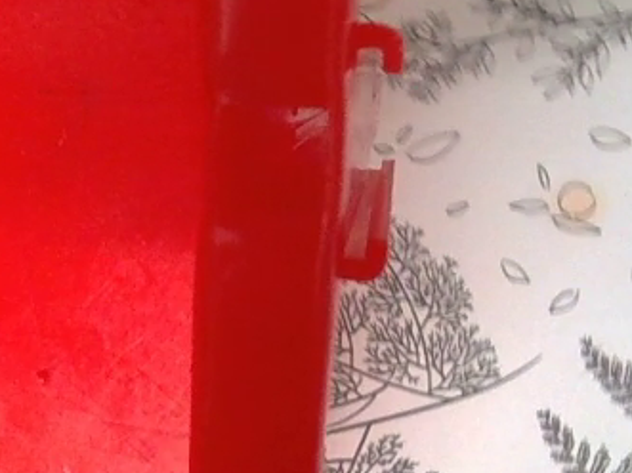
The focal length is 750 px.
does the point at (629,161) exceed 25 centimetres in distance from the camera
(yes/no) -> no
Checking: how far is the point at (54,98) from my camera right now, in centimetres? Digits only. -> 14.2
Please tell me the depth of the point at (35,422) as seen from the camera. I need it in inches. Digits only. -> 6.1
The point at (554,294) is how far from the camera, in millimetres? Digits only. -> 166
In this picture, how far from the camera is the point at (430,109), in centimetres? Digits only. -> 16.3
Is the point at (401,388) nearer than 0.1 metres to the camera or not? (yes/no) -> no
